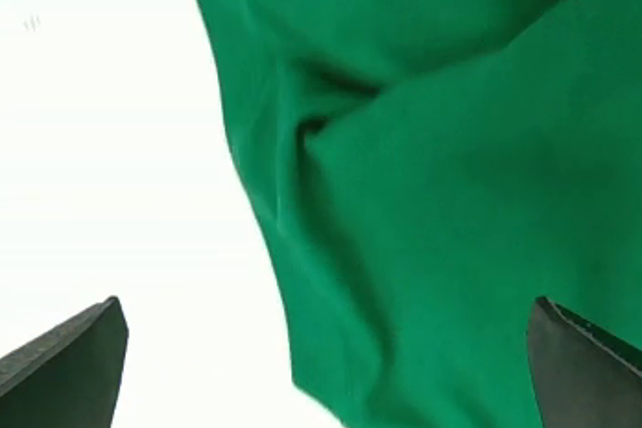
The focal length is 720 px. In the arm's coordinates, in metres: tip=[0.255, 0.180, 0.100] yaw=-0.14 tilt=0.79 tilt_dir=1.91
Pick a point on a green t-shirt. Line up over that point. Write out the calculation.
Green t-shirt: at (570, 39)
Spot straight below the gripper: (418, 256)
Error right in the image ≈ 0.040 m
Error up in the image ≈ 0.058 m
Image right, in the arm's axes = (cos(yaw), sin(yaw)) = (cos(-0.14), sin(-0.14)) = (0.990, -0.140)
Image up, in the arm's axes = (-sin(yaw), cos(yaw)) = (0.140, 0.990)
Move = error right × image right + error up × image up = 0.040 × (0.990, -0.140) + 0.058 × (0.140, 0.990) = (0.048, 0.052) m
Target = tip + move = (0.255, 0.180) + (0.048, 0.052) = (0.303, 0.232) m
Length of the move = √(0.048² + 0.052²) = 0.071 m
Lined up before the move (within 0.02 m)? 0.071 ≥ 0.02, so no
